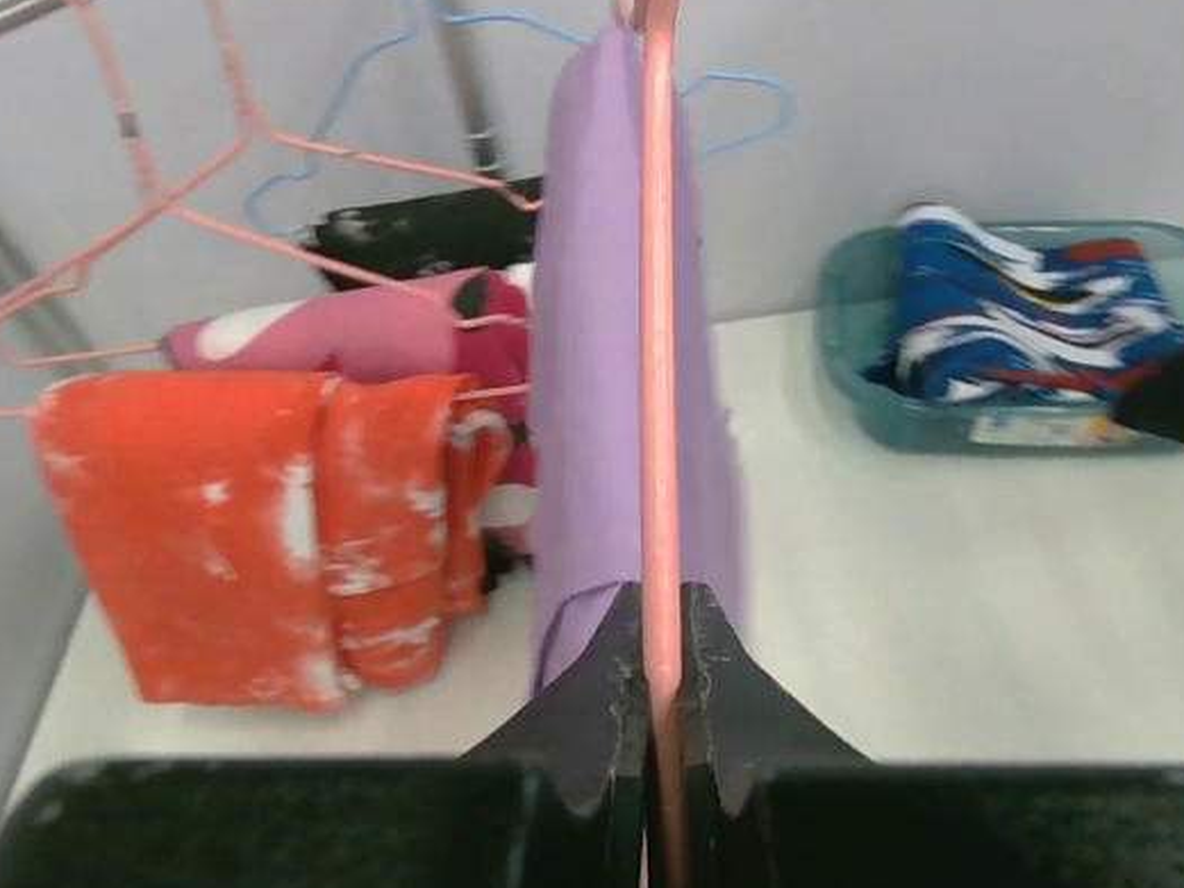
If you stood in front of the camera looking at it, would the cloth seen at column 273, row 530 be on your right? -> yes
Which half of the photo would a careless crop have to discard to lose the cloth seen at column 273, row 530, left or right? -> left
